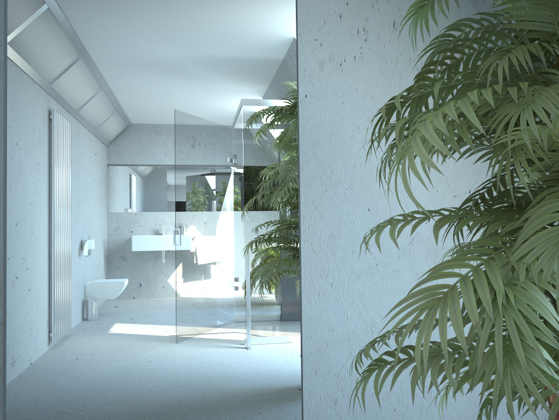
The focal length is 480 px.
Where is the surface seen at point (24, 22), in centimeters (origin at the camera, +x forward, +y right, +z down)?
(180, -95, -70)

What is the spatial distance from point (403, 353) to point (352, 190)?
3.25 ft

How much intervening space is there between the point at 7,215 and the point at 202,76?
0.89 m

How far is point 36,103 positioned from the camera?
1.80 metres

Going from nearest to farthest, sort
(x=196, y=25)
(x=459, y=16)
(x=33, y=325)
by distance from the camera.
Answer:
(x=33, y=325)
(x=196, y=25)
(x=459, y=16)

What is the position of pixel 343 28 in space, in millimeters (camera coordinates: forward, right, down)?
(1994, 264, -748)

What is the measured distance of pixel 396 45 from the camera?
2034 millimetres

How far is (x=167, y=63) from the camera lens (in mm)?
1882

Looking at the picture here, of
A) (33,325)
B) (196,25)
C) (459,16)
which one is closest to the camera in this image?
(33,325)

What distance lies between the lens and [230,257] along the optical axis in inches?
74.9

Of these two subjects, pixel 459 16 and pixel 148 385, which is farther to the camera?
pixel 459 16

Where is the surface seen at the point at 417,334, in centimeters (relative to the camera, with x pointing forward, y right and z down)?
(72, 21, 19)

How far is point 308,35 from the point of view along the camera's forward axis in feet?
6.46

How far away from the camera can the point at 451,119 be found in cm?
88

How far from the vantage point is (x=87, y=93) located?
183cm

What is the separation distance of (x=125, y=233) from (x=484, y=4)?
1.75 meters

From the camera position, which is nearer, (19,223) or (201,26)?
(19,223)

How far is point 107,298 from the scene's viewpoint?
71.5 inches

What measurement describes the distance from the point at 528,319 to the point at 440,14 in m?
1.70

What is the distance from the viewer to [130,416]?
1817 millimetres

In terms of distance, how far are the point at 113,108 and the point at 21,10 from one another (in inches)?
18.9

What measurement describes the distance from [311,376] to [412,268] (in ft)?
1.98

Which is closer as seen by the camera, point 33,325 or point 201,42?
point 33,325
